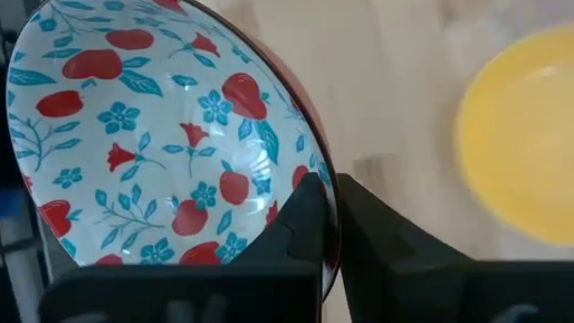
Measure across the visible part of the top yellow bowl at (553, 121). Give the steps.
True size ≈ 11.7 cm
Edges: (551, 30), (551, 241)
Apparent size = 241 − 30 = 211 px
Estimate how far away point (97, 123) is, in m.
0.149
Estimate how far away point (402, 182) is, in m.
0.273
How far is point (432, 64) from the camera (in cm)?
26.2
